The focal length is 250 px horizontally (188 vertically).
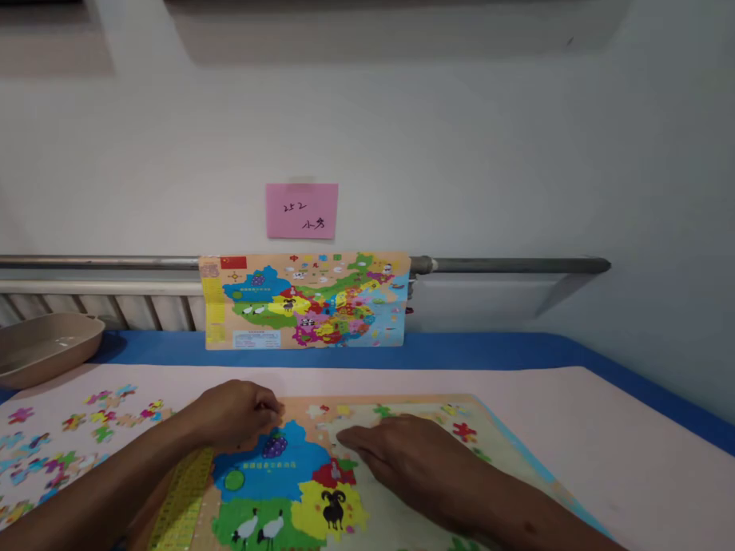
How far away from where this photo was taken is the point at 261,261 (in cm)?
47.1

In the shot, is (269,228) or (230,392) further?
(269,228)

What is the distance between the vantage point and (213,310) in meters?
0.465

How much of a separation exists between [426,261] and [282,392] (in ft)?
1.389

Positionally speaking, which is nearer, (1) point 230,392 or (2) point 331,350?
(1) point 230,392

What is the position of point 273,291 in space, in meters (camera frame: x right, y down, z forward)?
(-0.187, 0.044, 0.491)

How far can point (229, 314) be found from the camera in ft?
1.555

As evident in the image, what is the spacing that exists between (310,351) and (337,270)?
238mm

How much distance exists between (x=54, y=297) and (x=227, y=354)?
46.3 centimetres

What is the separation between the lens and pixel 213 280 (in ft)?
1.479

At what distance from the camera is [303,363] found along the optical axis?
0.509 metres

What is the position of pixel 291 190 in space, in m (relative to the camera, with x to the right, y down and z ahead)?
(-0.145, -0.223, 0.482)

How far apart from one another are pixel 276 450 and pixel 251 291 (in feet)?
1.103

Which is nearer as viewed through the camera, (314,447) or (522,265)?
(314,447)

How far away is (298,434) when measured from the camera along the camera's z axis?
0.323m

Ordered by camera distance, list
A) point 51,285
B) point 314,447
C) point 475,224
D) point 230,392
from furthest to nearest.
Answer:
1. point 475,224
2. point 51,285
3. point 314,447
4. point 230,392

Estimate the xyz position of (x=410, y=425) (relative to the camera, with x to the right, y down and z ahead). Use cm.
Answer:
(4.4, 21.7, 29.6)

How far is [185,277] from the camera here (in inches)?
18.24

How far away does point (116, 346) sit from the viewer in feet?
1.363

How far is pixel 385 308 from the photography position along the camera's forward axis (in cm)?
56.4

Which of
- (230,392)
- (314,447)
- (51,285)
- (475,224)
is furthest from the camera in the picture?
(475,224)

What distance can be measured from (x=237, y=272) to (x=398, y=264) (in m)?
0.323

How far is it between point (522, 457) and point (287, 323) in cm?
40.1
